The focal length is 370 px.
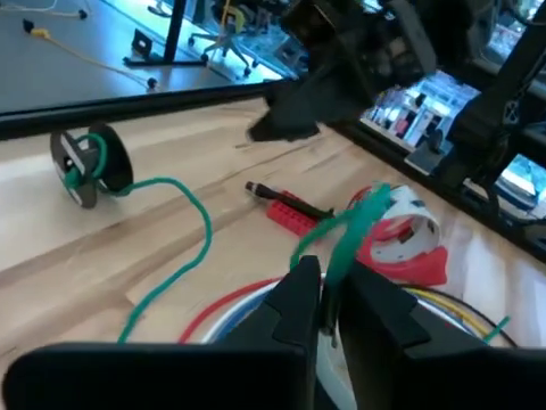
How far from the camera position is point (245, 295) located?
306mm

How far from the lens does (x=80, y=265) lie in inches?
10.75

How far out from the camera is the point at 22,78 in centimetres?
200.0

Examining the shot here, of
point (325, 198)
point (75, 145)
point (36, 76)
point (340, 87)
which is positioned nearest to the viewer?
point (340, 87)

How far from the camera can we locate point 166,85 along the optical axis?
2.609 metres

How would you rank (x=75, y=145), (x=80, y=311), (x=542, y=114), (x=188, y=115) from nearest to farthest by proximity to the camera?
(x=80, y=311) → (x=75, y=145) → (x=188, y=115) → (x=542, y=114)

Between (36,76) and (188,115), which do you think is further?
(36,76)

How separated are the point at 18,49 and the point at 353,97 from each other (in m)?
2.657

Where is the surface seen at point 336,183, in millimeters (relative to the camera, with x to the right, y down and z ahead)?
(91, -30, 526)

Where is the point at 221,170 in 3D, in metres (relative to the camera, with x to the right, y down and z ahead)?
(-0.062, -0.042, 0.446)

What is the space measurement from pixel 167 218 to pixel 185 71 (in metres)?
2.902

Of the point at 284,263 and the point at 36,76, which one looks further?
the point at 36,76

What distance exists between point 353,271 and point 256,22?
3590 mm

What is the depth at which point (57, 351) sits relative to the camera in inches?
1.40

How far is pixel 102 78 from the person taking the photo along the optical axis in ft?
7.696

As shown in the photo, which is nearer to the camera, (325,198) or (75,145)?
(75,145)

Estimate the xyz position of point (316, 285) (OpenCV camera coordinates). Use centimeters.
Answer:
(1.0, 1.8, 8.1)

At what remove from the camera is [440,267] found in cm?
39.4

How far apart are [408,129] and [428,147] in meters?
2.657

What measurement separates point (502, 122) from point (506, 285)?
24.0 centimetres

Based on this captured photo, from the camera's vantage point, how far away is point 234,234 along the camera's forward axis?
362 millimetres

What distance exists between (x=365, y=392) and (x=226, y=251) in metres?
0.274

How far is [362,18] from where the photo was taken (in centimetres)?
24.6
